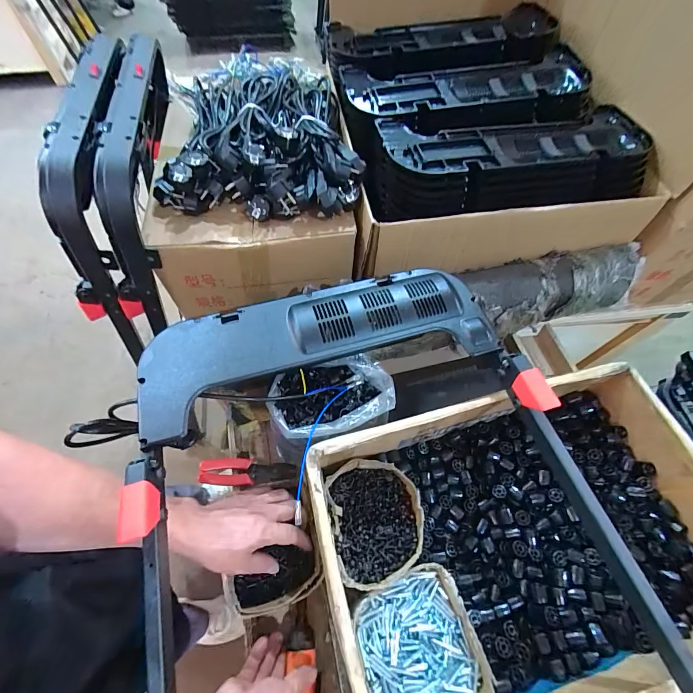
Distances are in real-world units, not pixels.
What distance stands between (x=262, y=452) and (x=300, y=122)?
61.6 centimetres

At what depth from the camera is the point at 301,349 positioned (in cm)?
47.0

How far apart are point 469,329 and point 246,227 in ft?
1.298

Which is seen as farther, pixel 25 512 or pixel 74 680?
pixel 74 680

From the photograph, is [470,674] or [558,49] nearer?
[470,674]

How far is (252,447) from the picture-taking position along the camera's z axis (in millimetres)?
677

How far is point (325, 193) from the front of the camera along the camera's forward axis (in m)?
0.524

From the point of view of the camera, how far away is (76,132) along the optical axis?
18.38 inches

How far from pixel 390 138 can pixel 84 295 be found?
1.874 ft

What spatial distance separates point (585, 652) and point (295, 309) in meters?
0.588

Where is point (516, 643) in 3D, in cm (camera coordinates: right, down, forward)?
(22.3, 39.0, 44.9)

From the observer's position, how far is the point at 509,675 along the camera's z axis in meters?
0.430

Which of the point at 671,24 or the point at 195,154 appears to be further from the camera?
the point at 671,24

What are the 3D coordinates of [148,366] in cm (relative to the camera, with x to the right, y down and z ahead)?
(-25.8, 2.6, 44.6)

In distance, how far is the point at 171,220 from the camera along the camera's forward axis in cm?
56.7

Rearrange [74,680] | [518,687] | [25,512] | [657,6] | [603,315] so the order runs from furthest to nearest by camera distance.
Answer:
[603,315], [657,6], [74,680], [518,687], [25,512]

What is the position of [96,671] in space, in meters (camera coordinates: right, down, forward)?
(-0.371, 0.482, 0.506)

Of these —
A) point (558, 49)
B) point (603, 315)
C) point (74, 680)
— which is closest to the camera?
point (74, 680)

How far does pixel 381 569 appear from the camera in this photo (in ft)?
1.573

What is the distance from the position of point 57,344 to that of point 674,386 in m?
2.337

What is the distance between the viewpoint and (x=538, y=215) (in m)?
0.550

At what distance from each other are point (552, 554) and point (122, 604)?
70.4cm

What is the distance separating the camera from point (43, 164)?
451 millimetres
